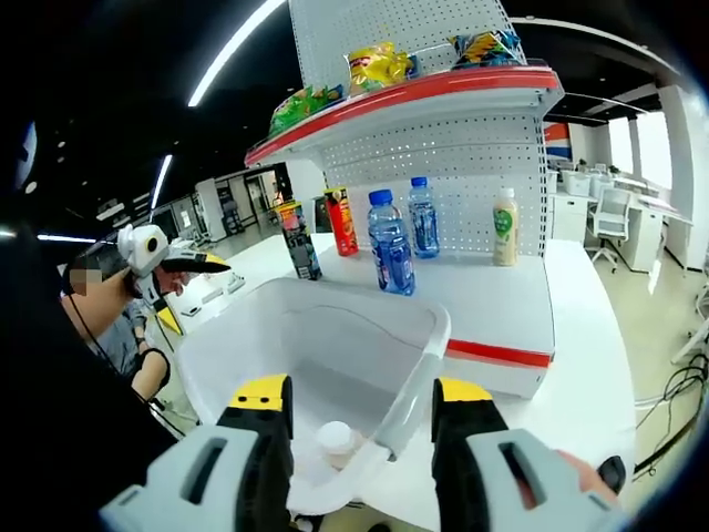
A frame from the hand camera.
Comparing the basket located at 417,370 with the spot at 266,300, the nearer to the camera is the basket located at 417,370.
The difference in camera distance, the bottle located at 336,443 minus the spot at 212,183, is -528.8 centimetres.
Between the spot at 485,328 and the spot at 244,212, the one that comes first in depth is the spot at 485,328.
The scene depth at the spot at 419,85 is 23.8 centimetres.
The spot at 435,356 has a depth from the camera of 22.4 centimetres.
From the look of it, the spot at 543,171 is 39.8 centimetres from the camera.
